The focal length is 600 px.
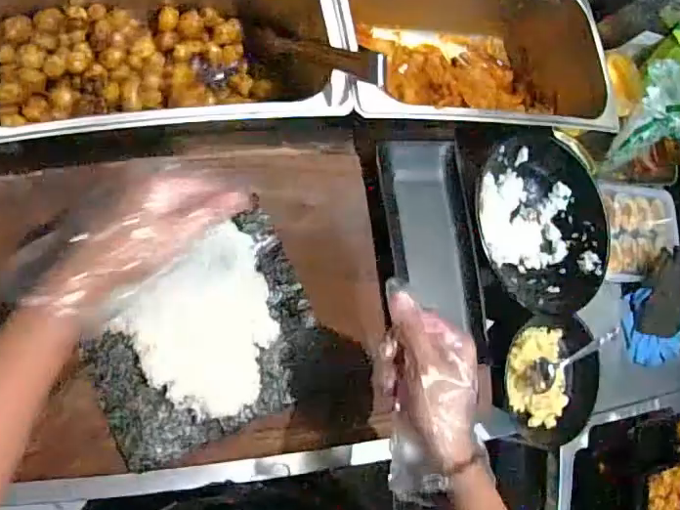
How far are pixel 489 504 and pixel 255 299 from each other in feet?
0.89

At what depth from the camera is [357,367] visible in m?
0.56

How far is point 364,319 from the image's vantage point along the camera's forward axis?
56.8 cm

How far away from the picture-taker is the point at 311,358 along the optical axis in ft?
1.79

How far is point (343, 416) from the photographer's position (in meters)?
0.55

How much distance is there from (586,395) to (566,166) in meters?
0.26

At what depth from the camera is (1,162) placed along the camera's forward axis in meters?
0.48

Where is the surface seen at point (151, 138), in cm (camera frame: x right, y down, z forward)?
(-17.4, -11.4, 54.6)

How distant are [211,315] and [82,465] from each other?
174 millimetres

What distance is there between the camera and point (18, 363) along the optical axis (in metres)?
0.32

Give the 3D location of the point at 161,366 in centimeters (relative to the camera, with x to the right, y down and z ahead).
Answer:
(-15.1, 9.5, 48.9)

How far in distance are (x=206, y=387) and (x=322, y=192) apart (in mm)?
215

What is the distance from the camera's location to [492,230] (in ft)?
2.15

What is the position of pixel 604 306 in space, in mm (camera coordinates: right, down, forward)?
(357, 53, 737)

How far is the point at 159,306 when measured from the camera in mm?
498

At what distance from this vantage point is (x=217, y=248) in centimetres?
53.3
